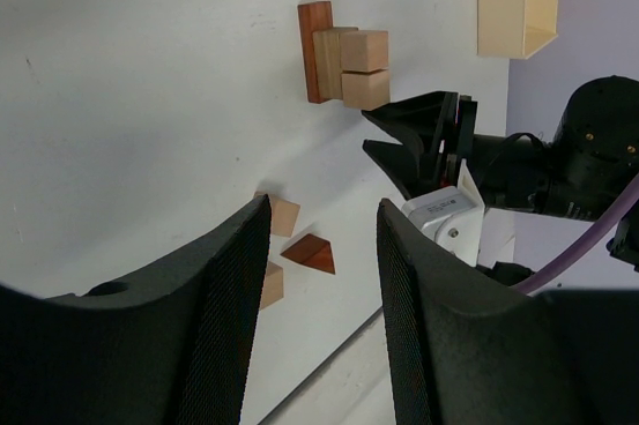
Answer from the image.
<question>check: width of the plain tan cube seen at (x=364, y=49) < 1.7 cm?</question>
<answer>no</answer>
